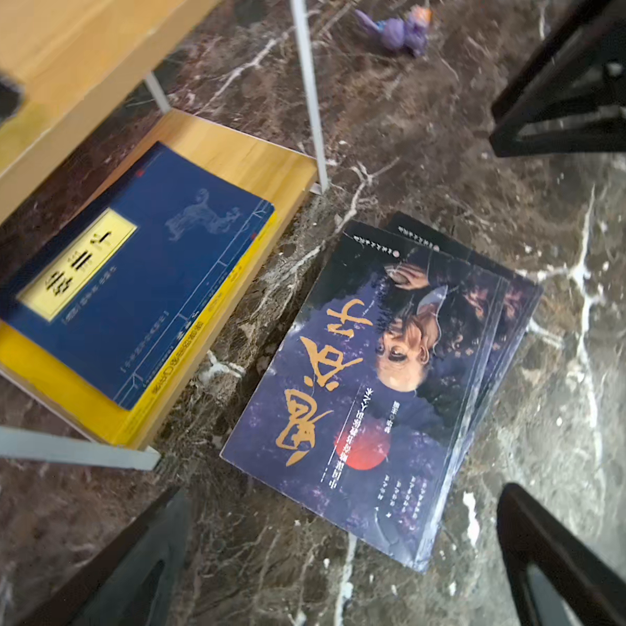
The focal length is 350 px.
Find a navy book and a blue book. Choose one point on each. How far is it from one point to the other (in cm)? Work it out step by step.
Navy book: pixel (523, 294), depth ≈ 29.3 cm
Blue book: pixel (109, 296), depth ≈ 27.1 cm
Difference across the image ≈ 33.1 cm
Depth difference = 29.3 - 27.1 = 2.2 cm
Straight-line distance = √(difference across the image² + depth difference²) = √(33.1² + 2.2²) = 33.2 cm
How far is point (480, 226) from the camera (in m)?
0.348
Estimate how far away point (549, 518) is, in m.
0.078
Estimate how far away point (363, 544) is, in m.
0.250
